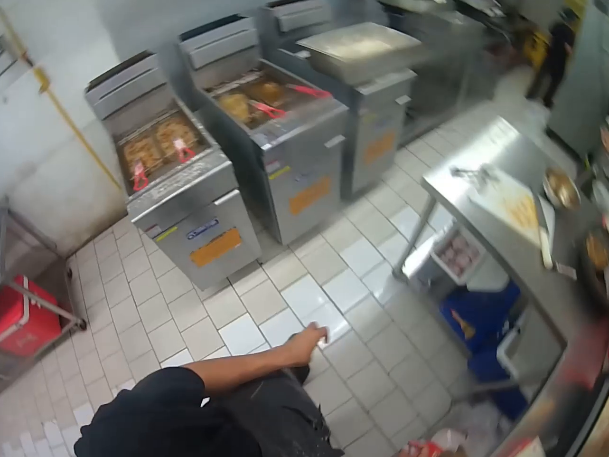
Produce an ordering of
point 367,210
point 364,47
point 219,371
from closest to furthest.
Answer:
point 219,371 < point 364,47 < point 367,210

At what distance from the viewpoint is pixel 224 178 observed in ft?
3.198

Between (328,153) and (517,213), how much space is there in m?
0.783

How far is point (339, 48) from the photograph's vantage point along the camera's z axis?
1.069 metres

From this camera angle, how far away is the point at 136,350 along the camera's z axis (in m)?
1.299

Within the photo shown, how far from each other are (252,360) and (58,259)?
1667 millimetres

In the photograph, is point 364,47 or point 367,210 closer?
point 364,47

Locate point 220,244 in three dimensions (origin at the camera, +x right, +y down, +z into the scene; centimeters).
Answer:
(-34.8, 6.6, 117.7)

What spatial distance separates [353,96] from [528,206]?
0.791m

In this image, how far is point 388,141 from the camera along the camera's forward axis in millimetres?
1466

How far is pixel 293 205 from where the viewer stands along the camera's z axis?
131.1cm

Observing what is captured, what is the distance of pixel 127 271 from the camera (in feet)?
5.098

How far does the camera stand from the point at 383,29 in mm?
1135

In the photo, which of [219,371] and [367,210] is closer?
[219,371]

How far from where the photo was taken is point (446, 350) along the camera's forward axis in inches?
46.99

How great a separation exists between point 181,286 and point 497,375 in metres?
1.694

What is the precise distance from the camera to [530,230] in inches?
29.52

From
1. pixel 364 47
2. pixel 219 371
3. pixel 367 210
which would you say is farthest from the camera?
pixel 367 210

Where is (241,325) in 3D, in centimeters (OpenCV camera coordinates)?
(-31.2, 49.3, 140.0)

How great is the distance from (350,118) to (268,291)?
0.940 m

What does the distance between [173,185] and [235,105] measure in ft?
1.715

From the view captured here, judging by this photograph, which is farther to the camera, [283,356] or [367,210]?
[367,210]

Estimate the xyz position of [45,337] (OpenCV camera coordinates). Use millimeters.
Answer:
(-1445, 616, 1075)
